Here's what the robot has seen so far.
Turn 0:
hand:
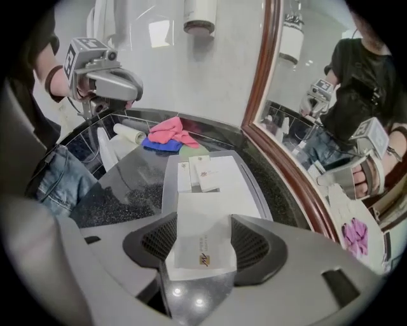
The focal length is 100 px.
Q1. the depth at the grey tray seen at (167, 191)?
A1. The grey tray seen at (167, 191) sits about 17.4 cm away.

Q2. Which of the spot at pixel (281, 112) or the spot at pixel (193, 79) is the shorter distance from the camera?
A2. The spot at pixel (281, 112) is nearer.

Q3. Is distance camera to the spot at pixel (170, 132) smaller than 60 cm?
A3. yes

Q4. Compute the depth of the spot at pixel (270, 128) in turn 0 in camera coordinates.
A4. Roughly 16.5 cm.

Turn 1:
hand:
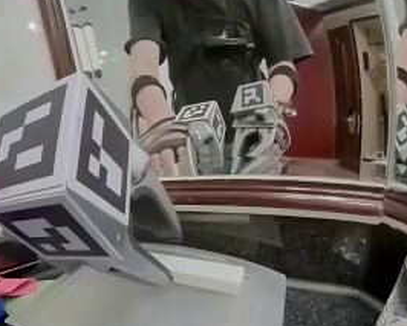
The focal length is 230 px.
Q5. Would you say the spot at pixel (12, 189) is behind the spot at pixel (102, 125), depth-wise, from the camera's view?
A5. no

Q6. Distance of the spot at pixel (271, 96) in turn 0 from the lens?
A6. Approximately 13.9 cm.

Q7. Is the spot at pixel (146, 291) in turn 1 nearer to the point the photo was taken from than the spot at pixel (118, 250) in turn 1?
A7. no

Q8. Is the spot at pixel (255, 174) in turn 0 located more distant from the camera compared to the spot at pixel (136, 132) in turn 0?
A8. no

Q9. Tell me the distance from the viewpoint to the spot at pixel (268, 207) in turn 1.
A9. The depth is 27.7 cm.

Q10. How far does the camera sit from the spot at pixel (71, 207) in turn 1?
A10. Close to 8.0 cm.

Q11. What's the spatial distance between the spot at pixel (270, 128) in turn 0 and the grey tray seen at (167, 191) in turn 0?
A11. Roughly 23.9 cm in a straight line.

